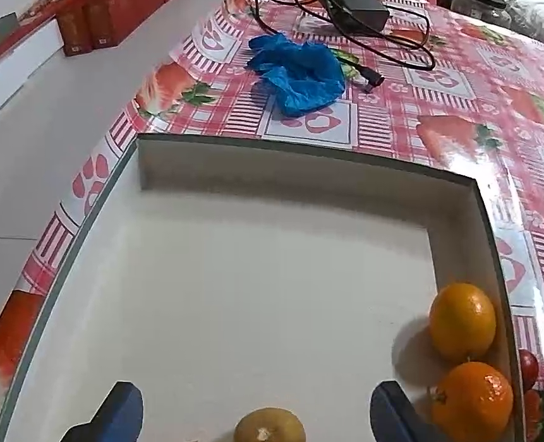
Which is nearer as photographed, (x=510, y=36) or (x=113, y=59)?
(x=510, y=36)

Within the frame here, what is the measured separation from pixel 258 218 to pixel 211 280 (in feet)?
0.158

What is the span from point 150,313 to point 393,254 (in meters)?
0.134

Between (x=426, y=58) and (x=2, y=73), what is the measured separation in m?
1.698

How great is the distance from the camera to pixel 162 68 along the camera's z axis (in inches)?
12.01

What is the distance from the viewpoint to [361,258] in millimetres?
206

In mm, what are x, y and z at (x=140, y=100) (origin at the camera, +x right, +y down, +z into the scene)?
(-96, -94, 272)

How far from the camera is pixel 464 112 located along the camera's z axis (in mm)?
326

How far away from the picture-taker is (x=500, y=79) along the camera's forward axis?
1.295 ft

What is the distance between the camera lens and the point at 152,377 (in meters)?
0.159

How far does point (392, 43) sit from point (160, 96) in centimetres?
30.3

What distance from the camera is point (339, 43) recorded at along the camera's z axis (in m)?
0.422

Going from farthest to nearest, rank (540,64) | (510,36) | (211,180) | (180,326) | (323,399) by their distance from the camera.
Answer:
(510,36)
(540,64)
(211,180)
(180,326)
(323,399)

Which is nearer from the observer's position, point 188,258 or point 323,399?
point 323,399

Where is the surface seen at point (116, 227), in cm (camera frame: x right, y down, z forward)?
(-8.7, 0.2, 20.8)

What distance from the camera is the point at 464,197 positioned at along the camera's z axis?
8.36 inches

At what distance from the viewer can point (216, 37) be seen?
15.57 inches

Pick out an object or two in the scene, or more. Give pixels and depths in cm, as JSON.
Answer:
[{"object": "small yellow-brown fruit", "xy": [269, 439], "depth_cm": 12.4}, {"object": "blue glove", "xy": [296, 69], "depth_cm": 33.9}, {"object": "wide white tray", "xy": [239, 287], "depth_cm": 19.3}]
